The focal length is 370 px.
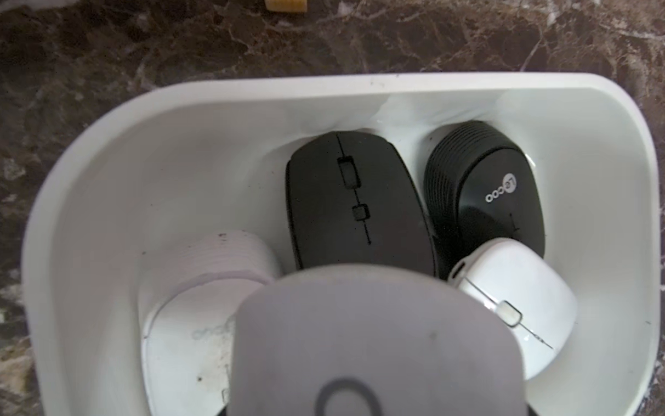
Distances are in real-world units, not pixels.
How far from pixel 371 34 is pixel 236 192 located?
9.9 centimetres

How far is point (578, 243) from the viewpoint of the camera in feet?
0.656

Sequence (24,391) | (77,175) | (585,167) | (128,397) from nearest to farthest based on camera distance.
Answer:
1. (77,175)
2. (128,397)
3. (24,391)
4. (585,167)

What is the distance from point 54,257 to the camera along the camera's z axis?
0.103m

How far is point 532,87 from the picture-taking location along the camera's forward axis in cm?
13.9

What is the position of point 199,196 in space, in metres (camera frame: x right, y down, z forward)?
(-0.056, -0.005, 0.169)

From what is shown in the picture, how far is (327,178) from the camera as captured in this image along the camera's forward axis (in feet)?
0.505

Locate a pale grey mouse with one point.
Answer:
[375,395]

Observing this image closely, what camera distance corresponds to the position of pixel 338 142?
16.0 centimetres

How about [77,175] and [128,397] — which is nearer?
[77,175]

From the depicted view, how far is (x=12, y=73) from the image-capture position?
0.152 m

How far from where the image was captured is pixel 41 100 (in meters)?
0.155

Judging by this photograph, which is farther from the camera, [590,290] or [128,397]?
[590,290]

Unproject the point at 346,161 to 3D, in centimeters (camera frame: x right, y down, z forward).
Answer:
(0.7, -1.8, 15.7)

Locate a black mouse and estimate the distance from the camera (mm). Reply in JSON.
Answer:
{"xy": [358, 201], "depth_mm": 150}

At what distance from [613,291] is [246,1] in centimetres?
23.0

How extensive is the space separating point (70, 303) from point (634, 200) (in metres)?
0.227

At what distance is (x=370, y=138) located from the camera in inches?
6.35

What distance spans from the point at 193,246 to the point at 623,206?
0.202 m
